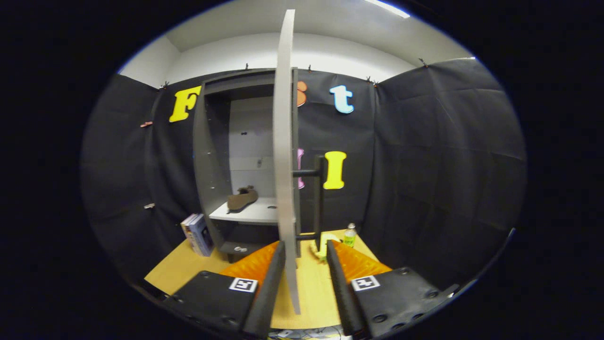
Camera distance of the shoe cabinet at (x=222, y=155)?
~68.1 centimetres.

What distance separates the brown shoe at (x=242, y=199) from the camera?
~62.7 centimetres.

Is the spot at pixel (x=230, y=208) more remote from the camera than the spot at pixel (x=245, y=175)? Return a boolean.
False

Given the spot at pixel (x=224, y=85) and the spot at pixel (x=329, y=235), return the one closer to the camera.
The spot at pixel (x=224, y=85).

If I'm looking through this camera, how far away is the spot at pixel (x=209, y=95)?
~47.0 centimetres.

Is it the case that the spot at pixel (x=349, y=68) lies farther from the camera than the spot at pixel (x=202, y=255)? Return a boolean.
True

